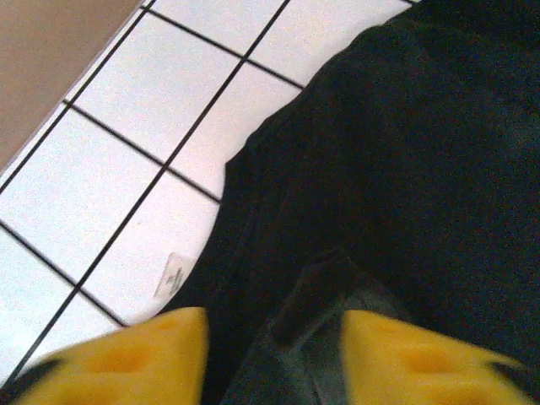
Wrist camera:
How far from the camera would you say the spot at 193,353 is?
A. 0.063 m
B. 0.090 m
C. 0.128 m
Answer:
B
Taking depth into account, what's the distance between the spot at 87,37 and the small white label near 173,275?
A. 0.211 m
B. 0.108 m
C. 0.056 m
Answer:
A
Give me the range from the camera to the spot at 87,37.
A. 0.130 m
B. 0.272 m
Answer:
B
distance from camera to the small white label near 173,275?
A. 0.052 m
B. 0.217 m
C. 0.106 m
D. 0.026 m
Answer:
B
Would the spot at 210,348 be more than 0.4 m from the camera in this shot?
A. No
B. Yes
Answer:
A
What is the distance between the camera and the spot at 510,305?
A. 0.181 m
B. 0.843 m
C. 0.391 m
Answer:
A
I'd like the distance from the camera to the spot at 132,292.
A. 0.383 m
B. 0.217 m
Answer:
B
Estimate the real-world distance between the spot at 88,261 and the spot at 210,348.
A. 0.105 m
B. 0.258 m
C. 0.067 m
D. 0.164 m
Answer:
A
